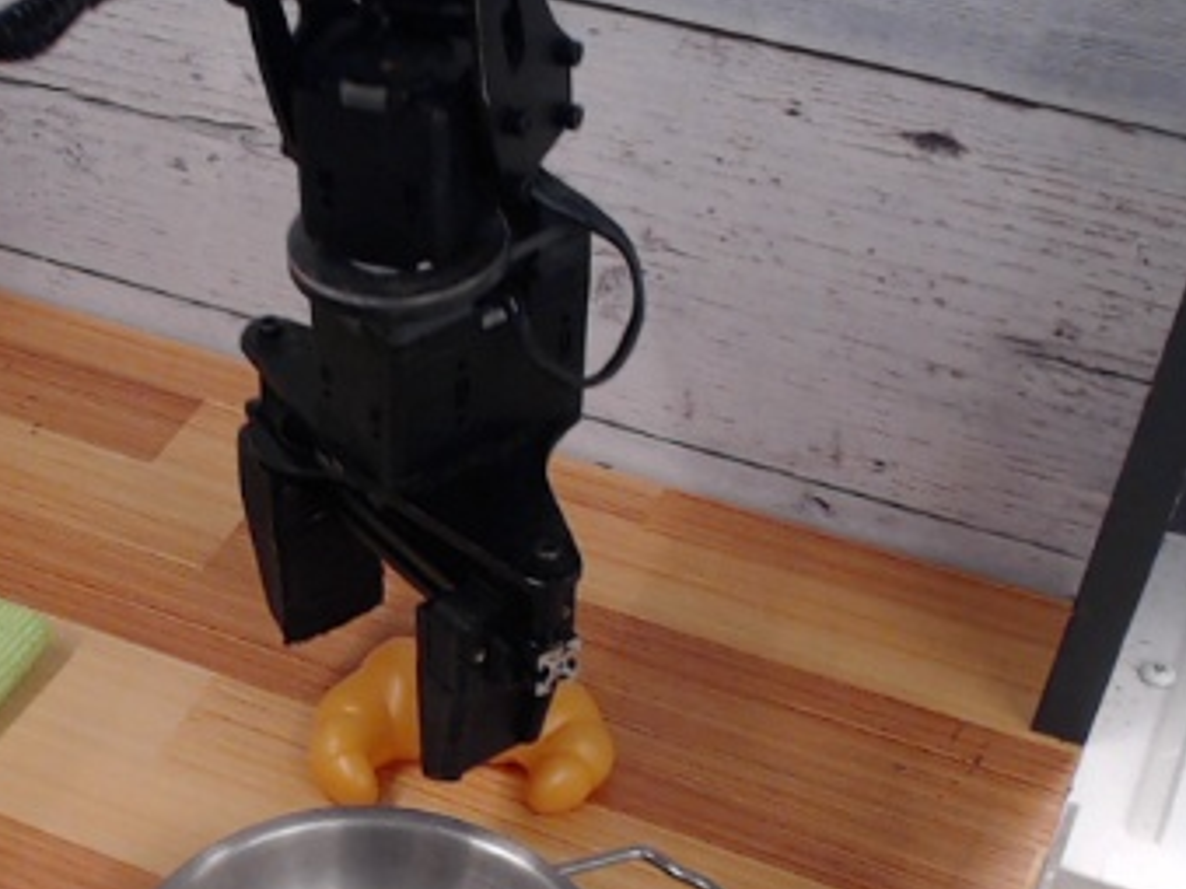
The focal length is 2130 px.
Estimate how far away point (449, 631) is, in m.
0.40
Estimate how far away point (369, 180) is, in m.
0.36
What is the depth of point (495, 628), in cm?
39.9
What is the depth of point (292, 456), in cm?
44.1
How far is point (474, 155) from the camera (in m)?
0.37
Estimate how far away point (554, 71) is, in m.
0.37
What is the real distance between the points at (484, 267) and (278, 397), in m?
0.08
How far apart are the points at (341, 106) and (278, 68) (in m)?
0.02
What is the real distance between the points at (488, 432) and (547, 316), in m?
0.03
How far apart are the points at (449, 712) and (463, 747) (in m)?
0.01
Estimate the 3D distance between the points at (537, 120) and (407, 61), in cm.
2.7
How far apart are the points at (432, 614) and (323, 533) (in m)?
0.06
